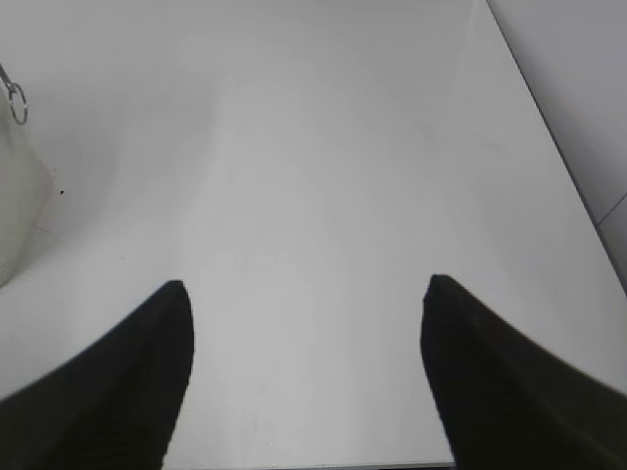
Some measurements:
Compared with the fingertips, the bag seen at column 18, row 210 sits off to the side by 22.4 cm left.
